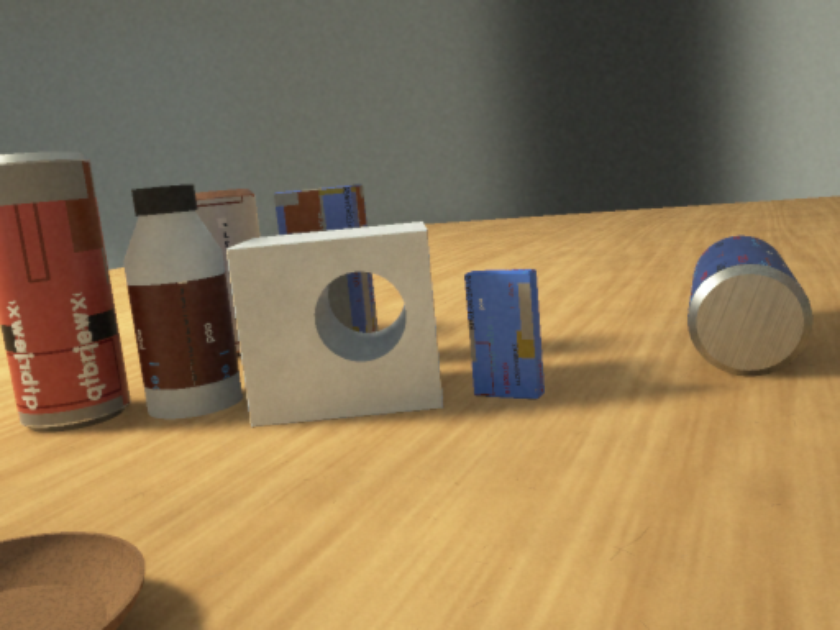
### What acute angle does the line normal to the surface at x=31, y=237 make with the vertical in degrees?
90

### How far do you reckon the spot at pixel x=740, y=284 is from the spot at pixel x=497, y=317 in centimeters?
11

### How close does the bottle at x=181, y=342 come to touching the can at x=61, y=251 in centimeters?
1

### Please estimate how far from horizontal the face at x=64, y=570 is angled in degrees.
38

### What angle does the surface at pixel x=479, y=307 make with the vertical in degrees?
0

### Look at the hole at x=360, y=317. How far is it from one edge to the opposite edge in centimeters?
4

